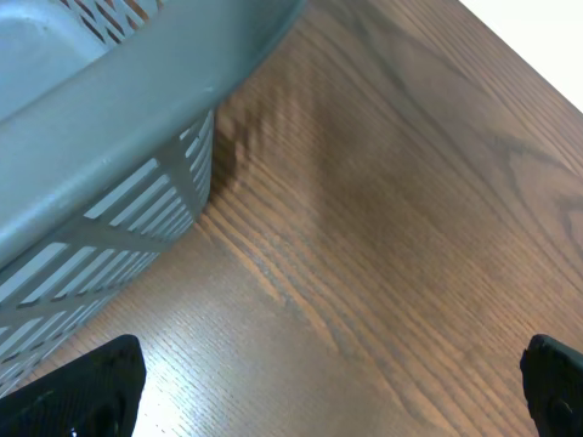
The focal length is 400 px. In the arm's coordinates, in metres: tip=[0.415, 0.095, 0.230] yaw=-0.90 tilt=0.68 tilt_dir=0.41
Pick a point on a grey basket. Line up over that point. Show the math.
Grey basket: pixel (74, 137)
Going straight down, the gripper lands at: (267, 315)
Gap right in the picture ~ -0.055 m
Gap up in the picture ~ 0.046 m
Picture right, in the arm's axes = (cos(yaw), sin(yaw)) = (cos(-0.90), sin(-0.90)) = (0.622, -0.783)
Picture up, in the arm's axes = (-sin(yaw), cos(yaw)) = (0.783, 0.622)
Move = gap right * picture right + gap up * picture up = -0.055 * (0.622, -0.783) + 0.046 * (0.783, 0.622) = (0.002, 0.072) m
Target = tip + move = (0.415, 0.095) + (0.002, 0.072) = (0.417, 0.167) m
Length of the move = sqrt(0.002**2 + 0.072**2) = 0.072 m
Lined up to begin with (within 0.02 m)? 0.072 >= 0.02, so no
